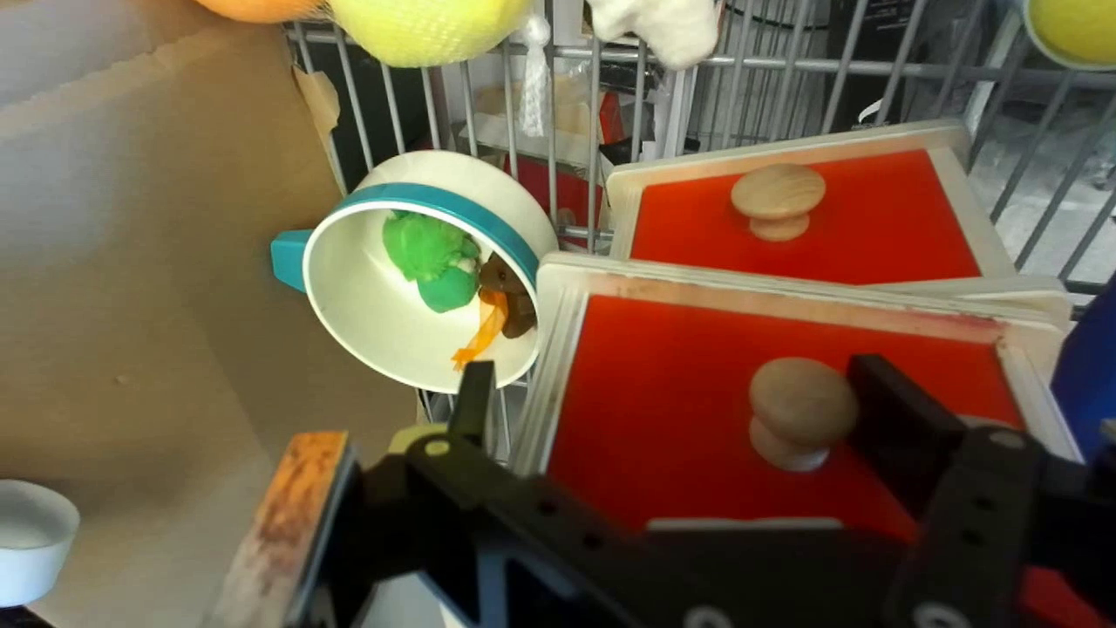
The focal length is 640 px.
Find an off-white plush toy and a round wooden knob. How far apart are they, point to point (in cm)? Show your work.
Off-white plush toy: at (658, 28), depth: about 23.7 cm
Round wooden knob: at (800, 406), depth: about 14.8 cm
Difference across the image: about 12.9 cm
Depth difference = 23.7 - 14.8 = 8.9 cm
Distance = sqrt(difference across the image^2 + depth difference^2) = sqrt(12.9^2 + 8.9^2) = 15.7 cm
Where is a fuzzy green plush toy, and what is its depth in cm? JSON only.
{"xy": [436, 253], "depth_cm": 33.1}
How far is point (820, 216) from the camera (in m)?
0.254
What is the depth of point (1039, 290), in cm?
18.9
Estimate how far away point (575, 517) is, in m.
0.089
